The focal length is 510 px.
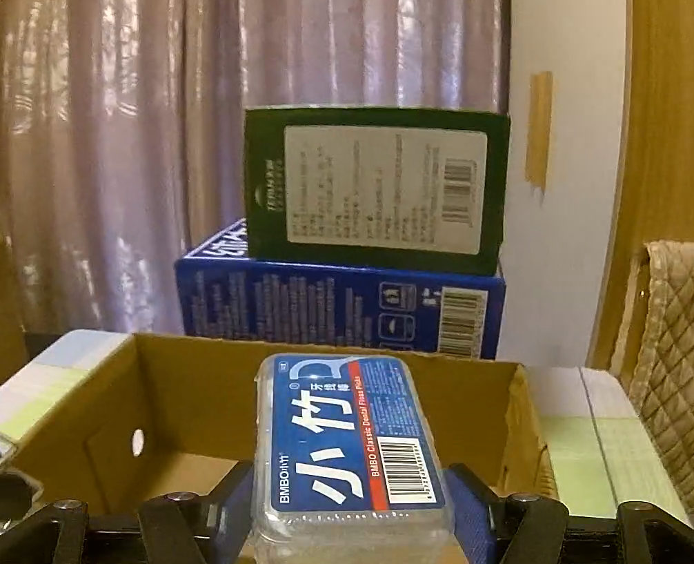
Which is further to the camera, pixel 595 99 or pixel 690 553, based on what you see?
pixel 595 99

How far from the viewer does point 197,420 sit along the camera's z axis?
45.0cm

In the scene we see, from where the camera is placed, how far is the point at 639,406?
552 mm

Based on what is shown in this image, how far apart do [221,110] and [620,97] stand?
43.73 inches

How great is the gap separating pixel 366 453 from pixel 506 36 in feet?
4.424

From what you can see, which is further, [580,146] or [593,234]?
[580,146]

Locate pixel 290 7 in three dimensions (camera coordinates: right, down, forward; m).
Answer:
(-0.159, -0.780, 1.309)

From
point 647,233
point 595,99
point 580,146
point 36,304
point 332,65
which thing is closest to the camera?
point 647,233

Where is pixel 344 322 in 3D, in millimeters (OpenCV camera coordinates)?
(-2, 34, 427)

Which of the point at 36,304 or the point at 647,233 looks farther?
the point at 36,304

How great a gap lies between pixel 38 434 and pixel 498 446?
36.1 cm

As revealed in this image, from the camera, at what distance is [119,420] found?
40.0cm

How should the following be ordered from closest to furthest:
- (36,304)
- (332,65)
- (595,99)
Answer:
(595,99) < (332,65) < (36,304)

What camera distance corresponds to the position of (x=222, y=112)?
1.381 meters

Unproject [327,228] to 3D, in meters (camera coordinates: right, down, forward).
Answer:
(-0.015, -0.042, 0.408)

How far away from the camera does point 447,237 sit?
39.0 centimetres

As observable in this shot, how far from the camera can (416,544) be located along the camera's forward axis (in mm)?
108

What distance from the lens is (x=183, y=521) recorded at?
0.082 metres

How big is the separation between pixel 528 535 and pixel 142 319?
1.741 m

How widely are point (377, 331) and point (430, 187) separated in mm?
126

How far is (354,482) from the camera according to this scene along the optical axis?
119mm

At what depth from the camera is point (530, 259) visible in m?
0.984

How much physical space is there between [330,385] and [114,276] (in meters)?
1.666
